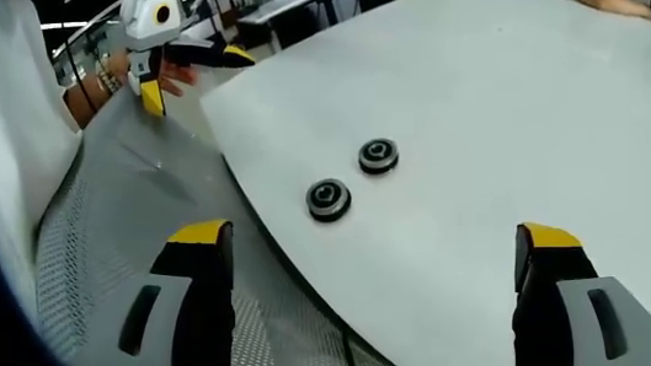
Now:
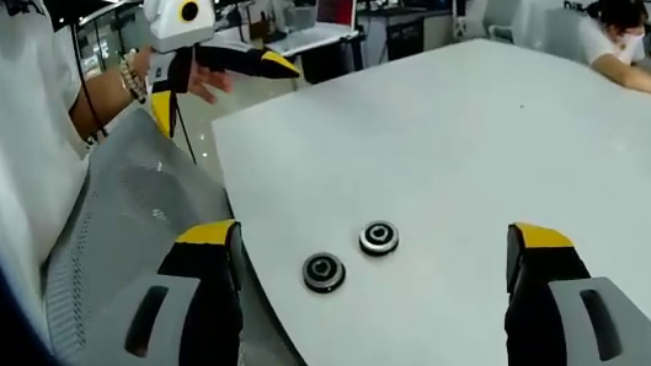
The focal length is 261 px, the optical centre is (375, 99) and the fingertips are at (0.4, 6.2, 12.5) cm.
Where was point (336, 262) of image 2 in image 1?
[340, 186]
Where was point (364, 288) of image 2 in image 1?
[370, 209]
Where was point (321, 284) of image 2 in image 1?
[327, 210]
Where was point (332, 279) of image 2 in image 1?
[337, 203]
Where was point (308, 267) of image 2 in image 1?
[311, 195]
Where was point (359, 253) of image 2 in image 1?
[360, 173]
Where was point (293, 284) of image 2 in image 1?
[297, 215]
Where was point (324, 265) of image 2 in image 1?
[327, 191]
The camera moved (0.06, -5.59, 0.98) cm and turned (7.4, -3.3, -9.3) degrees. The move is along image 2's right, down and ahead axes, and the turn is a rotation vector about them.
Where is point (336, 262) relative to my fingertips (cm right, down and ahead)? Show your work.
In image 1: (340, 186)
Lens distortion: too large to triangulate
Estimated depth ~ 22.3 cm
Right of the camera ~ -3.9 cm
Down from the camera ~ 16.4 cm
From the fingertips = (right, down, depth) - fingertips = (-3.9, 16.4, 22.3) - (0.4, 6.2, 12.5) = (-4.3, 10.2, 9.8) cm
Would closing now pinch that exact spot? no
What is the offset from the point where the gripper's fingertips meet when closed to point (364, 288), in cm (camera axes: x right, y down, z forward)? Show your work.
In image 1: (370, 209)
Lens distortion: too large to triangulate
Estimated depth ~ 20.9 cm
Right of the camera ~ -1.1 cm
Down from the camera ~ 18.8 cm
From the fingertips = (right, down, depth) - fingertips = (-1.1, 18.8, 20.9) - (0.4, 6.2, 12.5) = (-1.5, 12.6, 8.4) cm
Would closing now pinch that exact spot? no
